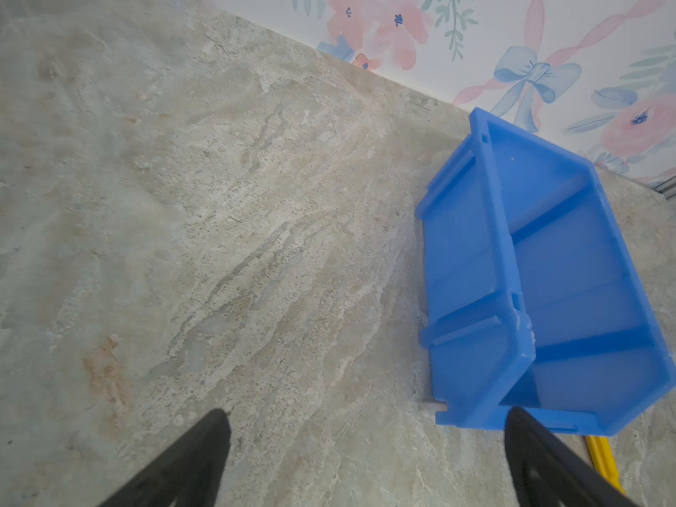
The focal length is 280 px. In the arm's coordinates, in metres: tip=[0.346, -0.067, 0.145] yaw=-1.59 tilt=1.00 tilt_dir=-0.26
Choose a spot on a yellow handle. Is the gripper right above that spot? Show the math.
Yellow handle: at (603, 460)
Going straight down, the gripper lands at: (299, 424)
Gap right in the picture ≈ 0.304 m
Gap up in the picture ≈ -0.031 m
Picture right, in the arm's axes = (cos(yaw), sin(yaw)) = (cos(-1.59), sin(-1.59)) = (-0.019, -1.000)
Picture up, in the arm's axes = (-sin(yaw), cos(yaw)) = (1.000, -0.019)
Move = gap right * picture right + gap up * picture up = 0.304 * (-0.019, -1.000) + (-0.031) * (1.000, -0.019) = (-0.037, -0.303) m
Goal = tip + move = (0.346, -0.067) + (-0.037, -0.303) = (0.309, -0.370) m
Distance to move = sqrt((-0.037)^2 + (-0.303)^2) = 0.305 m
Lined up (within 0.02 m)? 0.305 >= 0.02, so no
